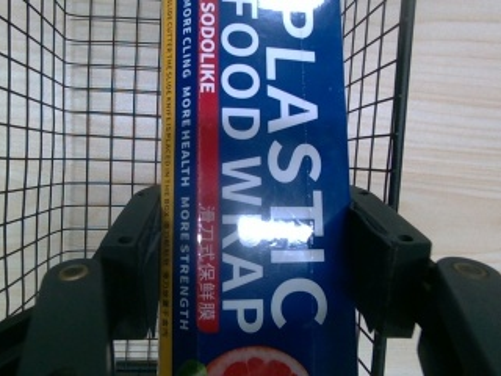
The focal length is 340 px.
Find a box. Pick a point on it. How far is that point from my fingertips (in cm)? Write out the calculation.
Where the fingertips would meet: at (246, 210), depth ≈ 11.4 cm
Box: at (257, 315), depth ≈ 8.0 cm
Ahead = object depth - fingertip depth = 8.0 - 11.4 = -3.4 cm
Right of the fingertips ≈ 0.0 cm
Down from the fingertips ≈ 2.3 cm
Straight-line distance = √(ahead² + right² + down²) = √((-3.4)² + 0.0² + 2.3²) = 4.1 cm
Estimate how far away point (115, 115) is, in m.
0.190
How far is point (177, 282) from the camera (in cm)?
8.2
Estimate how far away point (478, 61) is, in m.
0.203
